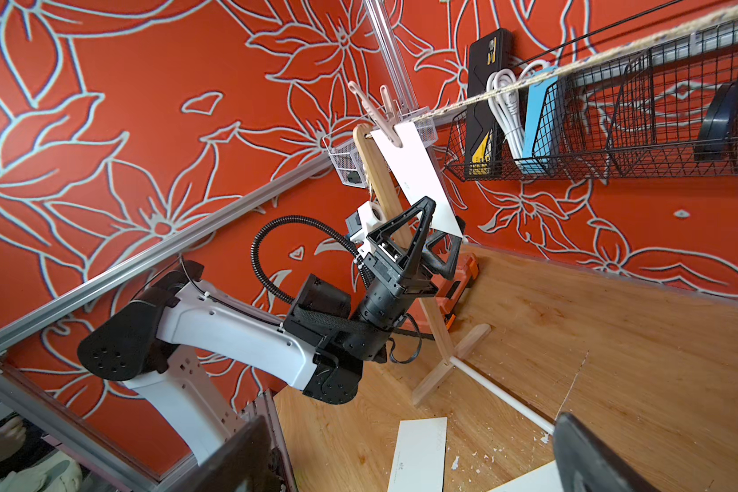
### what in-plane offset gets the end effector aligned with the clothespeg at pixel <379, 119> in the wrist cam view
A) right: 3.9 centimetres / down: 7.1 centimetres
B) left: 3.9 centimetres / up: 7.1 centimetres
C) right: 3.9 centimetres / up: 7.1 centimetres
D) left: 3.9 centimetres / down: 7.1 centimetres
B

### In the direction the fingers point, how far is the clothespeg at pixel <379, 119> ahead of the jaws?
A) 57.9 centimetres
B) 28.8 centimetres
B

